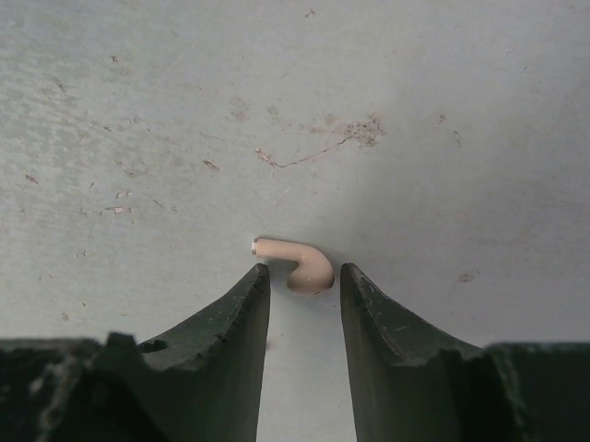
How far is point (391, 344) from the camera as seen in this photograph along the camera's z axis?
0.072m

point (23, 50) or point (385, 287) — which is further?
point (385, 287)

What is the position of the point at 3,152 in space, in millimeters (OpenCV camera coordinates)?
(-97, -23, 133)

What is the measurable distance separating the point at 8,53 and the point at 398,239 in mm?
138

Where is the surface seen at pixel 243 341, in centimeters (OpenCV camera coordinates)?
(-1.2, 2.8, 9.4)

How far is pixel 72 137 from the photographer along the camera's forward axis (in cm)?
13.0

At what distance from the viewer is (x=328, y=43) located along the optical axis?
116 millimetres

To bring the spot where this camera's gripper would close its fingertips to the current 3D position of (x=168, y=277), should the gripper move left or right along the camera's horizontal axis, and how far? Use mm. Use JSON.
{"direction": "left", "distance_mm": 52}

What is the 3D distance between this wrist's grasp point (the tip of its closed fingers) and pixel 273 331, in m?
0.034

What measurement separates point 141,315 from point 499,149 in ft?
0.485

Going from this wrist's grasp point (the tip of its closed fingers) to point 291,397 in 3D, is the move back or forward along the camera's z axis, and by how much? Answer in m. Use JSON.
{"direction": "forward", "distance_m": 0.033}

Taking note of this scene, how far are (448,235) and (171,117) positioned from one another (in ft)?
0.339

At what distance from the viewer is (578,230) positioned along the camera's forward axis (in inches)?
5.54

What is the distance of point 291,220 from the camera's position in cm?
14.2

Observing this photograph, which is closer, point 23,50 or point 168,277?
point 23,50

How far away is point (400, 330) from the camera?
0.269 ft

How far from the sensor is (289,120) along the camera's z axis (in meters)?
0.126

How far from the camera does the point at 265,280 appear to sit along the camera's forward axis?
0.452ft

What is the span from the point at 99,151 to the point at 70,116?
0.52 inches

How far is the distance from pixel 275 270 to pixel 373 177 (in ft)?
0.167

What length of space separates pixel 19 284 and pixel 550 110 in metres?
0.202

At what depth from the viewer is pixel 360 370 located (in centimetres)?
9.5

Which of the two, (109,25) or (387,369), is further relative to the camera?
(109,25)

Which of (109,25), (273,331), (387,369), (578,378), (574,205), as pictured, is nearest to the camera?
(578,378)

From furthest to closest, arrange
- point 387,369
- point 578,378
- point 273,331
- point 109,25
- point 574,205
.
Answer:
1. point 273,331
2. point 574,205
3. point 109,25
4. point 387,369
5. point 578,378

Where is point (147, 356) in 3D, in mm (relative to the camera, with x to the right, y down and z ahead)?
(-24, 23, 66)

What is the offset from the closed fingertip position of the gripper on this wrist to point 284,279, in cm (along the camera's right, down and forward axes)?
(-0.7, 0.4, 0.4)
